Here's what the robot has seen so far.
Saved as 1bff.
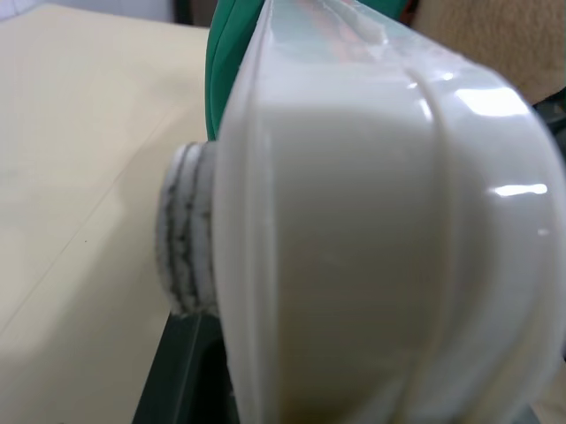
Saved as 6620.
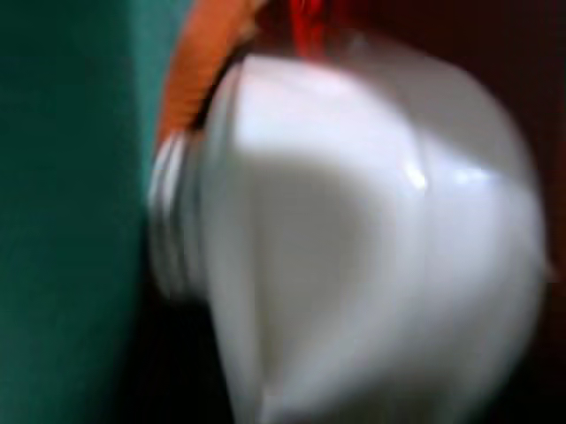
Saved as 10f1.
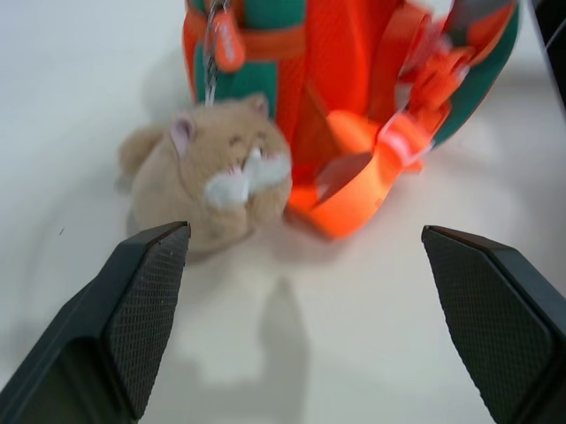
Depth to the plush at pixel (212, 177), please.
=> 16.6cm.
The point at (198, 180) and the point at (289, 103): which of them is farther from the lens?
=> The point at (289, 103).
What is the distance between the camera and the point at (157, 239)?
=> 8.3cm.
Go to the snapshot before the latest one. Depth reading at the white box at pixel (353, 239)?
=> 14.8cm.
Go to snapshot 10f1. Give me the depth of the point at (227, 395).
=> 18.0cm.
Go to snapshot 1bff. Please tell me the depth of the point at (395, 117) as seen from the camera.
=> 6.8cm.
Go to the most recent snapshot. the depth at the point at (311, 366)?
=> 19.0cm.
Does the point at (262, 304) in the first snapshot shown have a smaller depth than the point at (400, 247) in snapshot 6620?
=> Yes.
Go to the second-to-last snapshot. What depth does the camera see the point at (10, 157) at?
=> 11.0cm.
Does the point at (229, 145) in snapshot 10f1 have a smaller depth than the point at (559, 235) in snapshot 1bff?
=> No.
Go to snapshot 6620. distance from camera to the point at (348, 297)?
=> 15.3cm.
